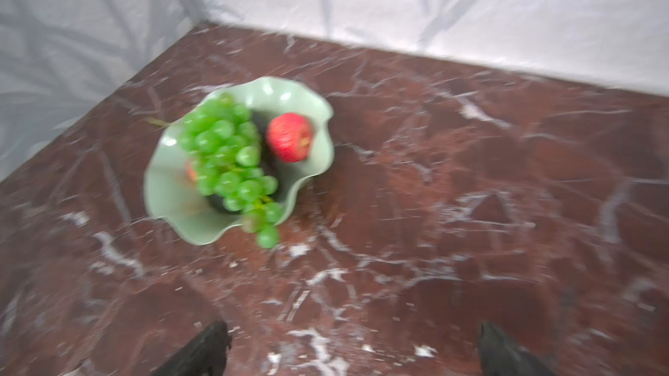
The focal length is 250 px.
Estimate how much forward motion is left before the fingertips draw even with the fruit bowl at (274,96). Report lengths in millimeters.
319 millimeters ahead.
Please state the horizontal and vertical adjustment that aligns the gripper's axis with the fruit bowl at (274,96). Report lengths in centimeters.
The sideways and vertical offset from the gripper's axis to the fruit bowl at (274,96) is 10.3 centimeters to the left and 3.4 centimeters up.
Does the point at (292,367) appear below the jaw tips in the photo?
Yes.
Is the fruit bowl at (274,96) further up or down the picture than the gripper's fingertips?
In the picture, the fruit bowl at (274,96) appears further up.
